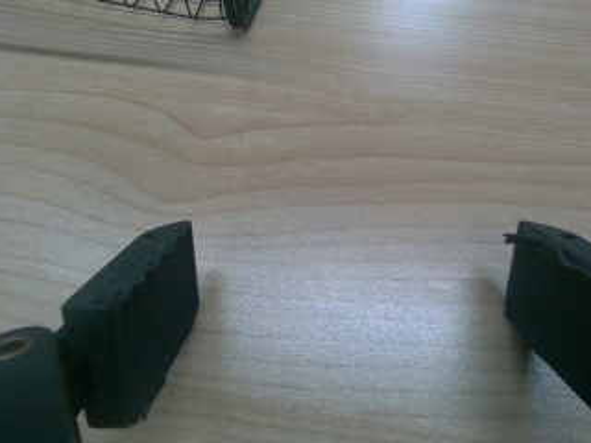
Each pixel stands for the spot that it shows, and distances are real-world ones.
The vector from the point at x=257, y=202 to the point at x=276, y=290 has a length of 2.8 centimeters.
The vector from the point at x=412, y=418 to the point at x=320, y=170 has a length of 7.3 centimeters.
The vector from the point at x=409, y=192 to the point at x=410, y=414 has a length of 6.1 centimeters.
